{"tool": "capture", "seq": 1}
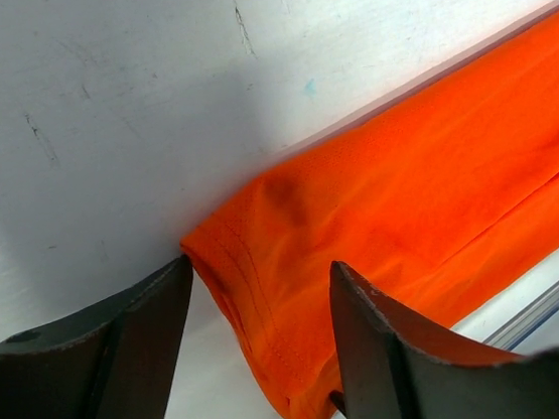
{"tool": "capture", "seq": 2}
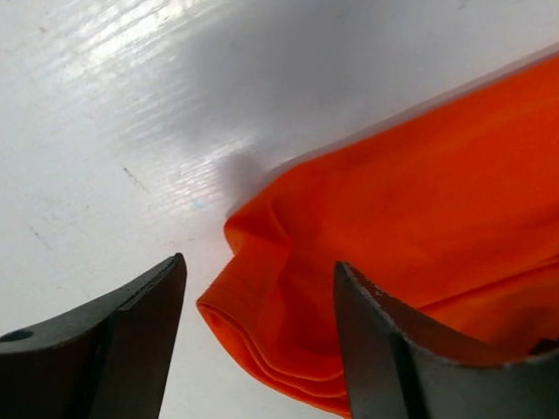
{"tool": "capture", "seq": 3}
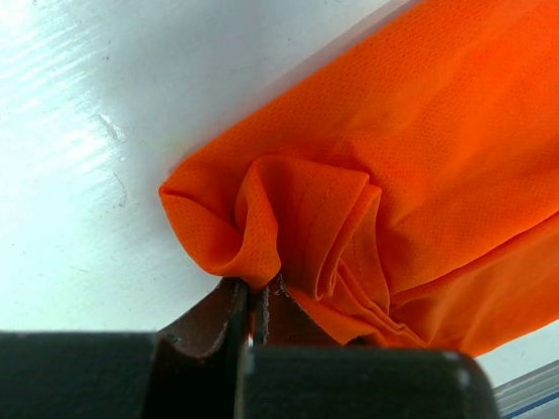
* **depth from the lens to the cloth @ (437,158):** 0.141 m
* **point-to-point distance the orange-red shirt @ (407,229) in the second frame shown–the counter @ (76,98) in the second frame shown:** 0.170 m
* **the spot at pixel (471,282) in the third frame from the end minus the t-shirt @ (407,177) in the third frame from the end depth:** 0.089 m
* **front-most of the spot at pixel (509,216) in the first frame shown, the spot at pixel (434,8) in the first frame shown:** the spot at pixel (434,8) in the first frame shown
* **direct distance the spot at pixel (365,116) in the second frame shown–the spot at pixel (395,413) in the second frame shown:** 0.136 m
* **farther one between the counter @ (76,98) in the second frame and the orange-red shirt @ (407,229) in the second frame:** the orange-red shirt
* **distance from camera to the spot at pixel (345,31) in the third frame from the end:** 0.137 m
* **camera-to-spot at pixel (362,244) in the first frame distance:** 0.191 m
